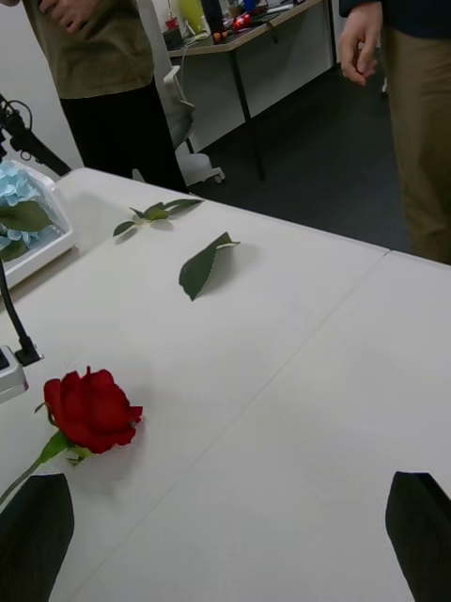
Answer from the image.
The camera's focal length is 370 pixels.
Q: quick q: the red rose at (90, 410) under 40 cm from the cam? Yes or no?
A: Yes.
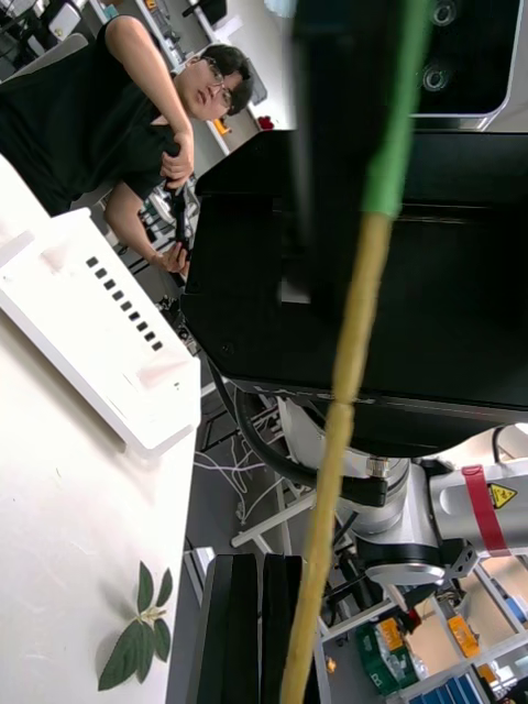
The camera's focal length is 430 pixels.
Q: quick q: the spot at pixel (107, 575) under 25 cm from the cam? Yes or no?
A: No.
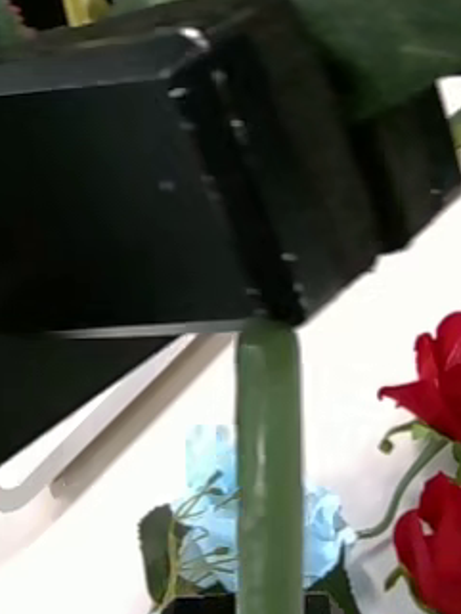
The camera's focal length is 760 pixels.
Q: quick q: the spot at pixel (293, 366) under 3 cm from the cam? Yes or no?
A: No.
